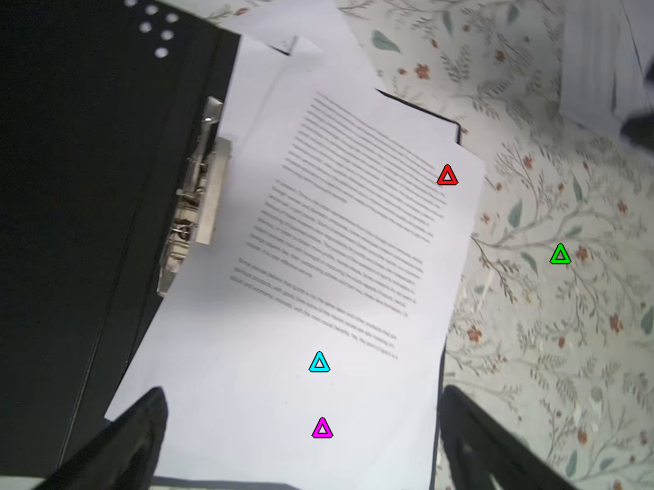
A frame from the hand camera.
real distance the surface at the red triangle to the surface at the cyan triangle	20 cm
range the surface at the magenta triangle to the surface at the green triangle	29 cm
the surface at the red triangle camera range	27 cm
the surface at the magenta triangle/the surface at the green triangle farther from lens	the surface at the green triangle
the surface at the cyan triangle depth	21 cm
